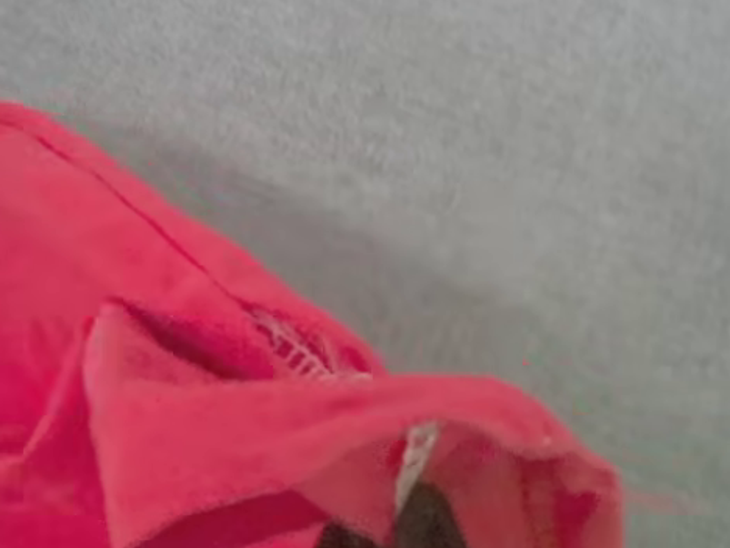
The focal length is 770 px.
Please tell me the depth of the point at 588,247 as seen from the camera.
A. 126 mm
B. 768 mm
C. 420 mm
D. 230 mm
D
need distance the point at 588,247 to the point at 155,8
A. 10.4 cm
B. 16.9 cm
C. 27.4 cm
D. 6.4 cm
B
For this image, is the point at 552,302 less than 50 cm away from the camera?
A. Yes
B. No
A
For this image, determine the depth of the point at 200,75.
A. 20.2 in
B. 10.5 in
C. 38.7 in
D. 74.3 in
B
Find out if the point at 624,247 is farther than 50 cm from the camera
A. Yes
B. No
B
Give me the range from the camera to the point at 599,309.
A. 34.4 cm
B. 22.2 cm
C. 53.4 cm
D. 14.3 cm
B
